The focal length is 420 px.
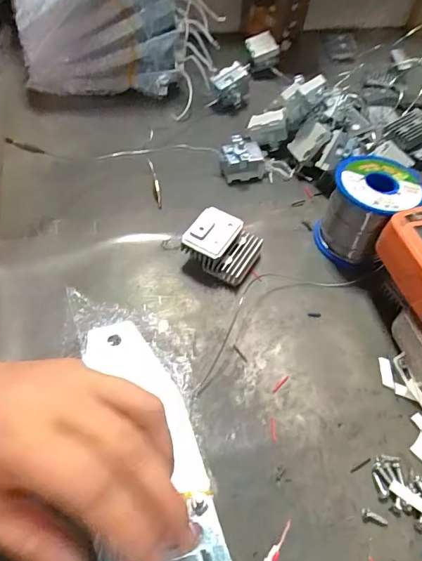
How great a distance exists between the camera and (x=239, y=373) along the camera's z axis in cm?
28.0

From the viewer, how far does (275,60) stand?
501 mm

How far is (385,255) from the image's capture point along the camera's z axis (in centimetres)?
29.1

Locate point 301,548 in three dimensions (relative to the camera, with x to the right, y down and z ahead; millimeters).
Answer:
(48, 142, 222)

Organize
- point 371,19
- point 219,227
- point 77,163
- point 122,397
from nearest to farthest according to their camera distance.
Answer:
point 122,397 < point 219,227 < point 77,163 < point 371,19

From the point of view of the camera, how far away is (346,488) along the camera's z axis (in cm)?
24.2

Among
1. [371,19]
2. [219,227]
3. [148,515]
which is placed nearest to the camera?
[148,515]

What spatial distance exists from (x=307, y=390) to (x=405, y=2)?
0.60 meters

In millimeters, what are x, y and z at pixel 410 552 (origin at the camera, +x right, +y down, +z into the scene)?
(106, 145, 225)

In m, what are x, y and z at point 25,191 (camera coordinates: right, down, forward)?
(-0.167, -0.081, 0.376)

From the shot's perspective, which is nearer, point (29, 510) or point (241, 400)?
point (29, 510)

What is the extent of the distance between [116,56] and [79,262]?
24.9 cm

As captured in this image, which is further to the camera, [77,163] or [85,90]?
[85,90]

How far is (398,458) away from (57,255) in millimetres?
266

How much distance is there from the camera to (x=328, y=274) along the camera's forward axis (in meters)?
0.34

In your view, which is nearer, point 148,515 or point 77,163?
point 148,515

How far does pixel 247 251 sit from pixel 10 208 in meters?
0.21

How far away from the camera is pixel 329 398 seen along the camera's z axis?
0.28 meters

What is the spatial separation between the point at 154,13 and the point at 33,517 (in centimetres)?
43.6

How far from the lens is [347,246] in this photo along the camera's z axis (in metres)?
0.34

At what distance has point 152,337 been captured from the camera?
0.884ft

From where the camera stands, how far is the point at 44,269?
30.4 cm

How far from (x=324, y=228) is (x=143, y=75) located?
9.93 inches
